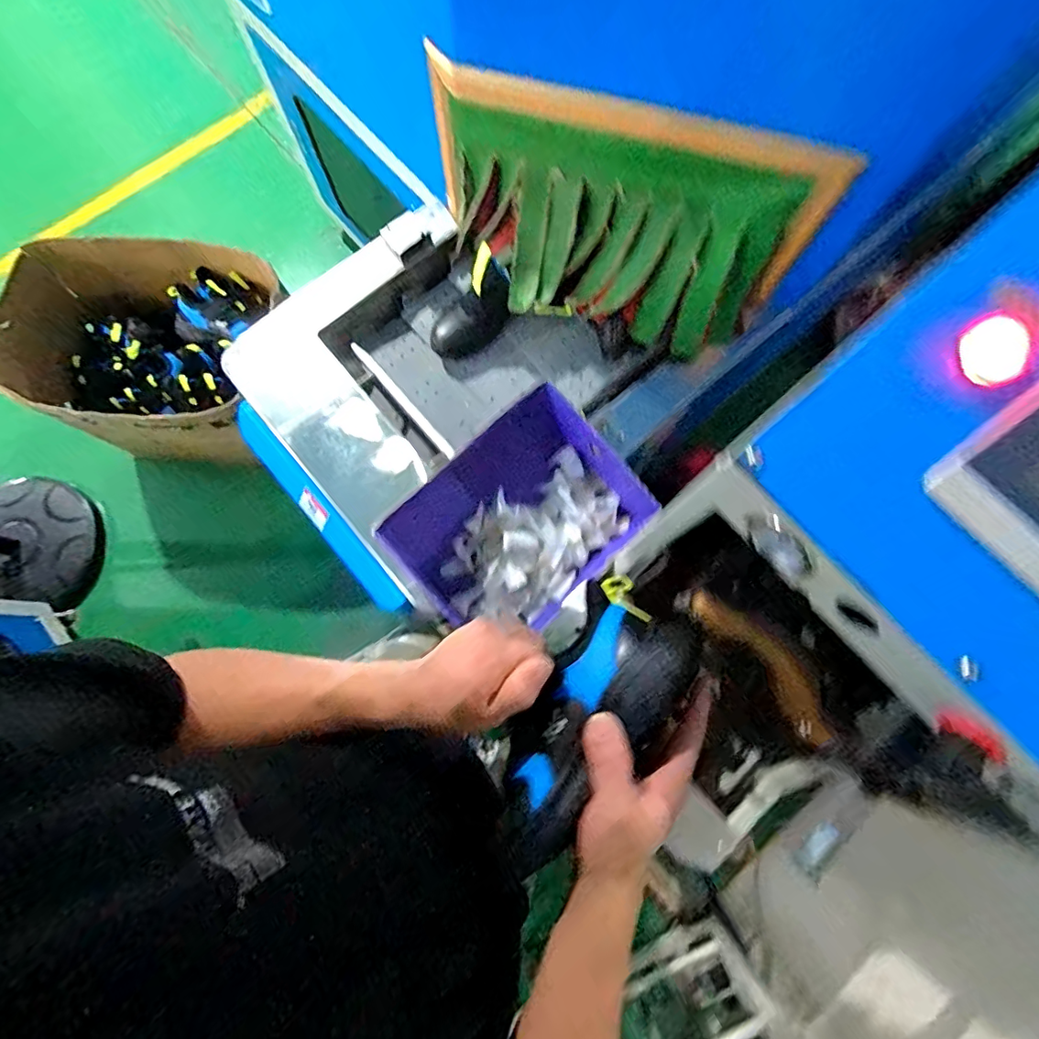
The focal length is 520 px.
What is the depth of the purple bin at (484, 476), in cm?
76.6
